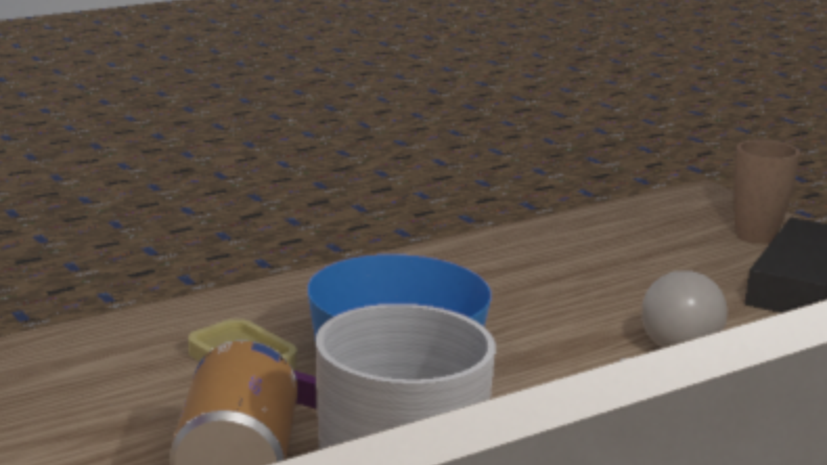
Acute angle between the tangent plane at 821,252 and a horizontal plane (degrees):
0
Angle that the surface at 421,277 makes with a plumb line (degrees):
9
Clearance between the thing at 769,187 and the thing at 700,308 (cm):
22.0
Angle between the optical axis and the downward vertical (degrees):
68
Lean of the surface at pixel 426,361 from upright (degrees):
2
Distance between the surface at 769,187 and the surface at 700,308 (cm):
27.8
